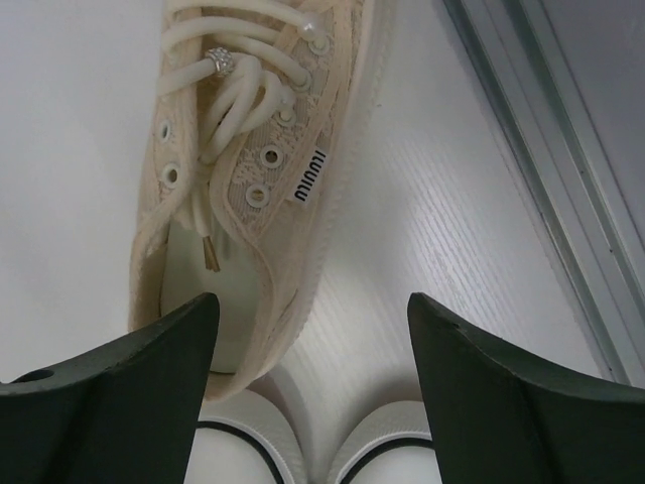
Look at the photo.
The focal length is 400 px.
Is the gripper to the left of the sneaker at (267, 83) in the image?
no

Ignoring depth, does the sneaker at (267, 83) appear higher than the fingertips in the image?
yes

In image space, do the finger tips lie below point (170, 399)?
no

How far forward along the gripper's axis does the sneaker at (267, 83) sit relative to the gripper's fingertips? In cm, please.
5.0 cm

